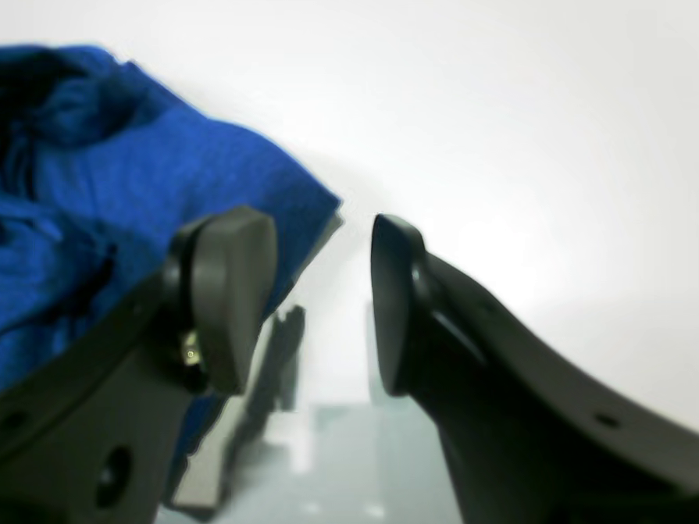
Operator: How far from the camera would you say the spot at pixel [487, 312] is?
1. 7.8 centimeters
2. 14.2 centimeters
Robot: 1
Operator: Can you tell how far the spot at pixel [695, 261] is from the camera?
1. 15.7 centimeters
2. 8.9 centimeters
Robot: 1
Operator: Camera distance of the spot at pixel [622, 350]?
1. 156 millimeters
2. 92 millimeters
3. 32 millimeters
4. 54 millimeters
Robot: 1
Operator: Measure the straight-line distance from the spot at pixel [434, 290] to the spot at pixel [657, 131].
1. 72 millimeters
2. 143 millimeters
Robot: 2
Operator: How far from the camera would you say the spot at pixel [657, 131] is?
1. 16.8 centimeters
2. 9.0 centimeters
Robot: 1
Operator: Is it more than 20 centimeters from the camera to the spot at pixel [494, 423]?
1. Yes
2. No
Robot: 2
